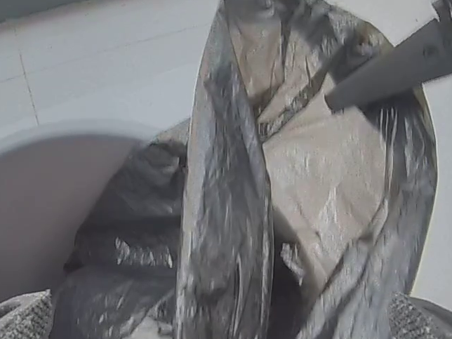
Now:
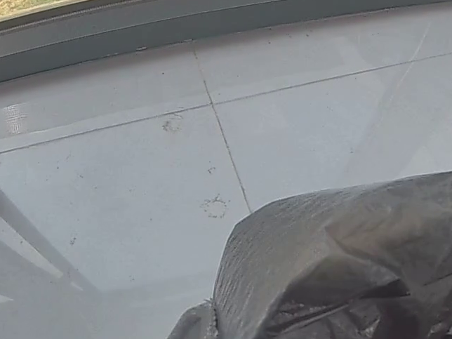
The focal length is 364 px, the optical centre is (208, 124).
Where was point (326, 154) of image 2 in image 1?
[126, 108]
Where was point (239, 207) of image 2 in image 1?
hidden
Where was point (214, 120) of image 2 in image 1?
[25, 88]
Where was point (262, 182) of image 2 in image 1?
hidden
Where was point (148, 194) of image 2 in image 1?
out of view
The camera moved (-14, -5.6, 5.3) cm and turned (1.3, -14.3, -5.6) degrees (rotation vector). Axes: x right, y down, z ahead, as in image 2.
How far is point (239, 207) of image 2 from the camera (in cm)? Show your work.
Same point in image 1: hidden, so can't triangulate
Depth ~ 43.0 cm
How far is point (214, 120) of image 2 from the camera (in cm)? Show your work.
Same point in image 1: (25, 88)
Lens distortion: too large to triangulate
Depth ~ 50.5 cm
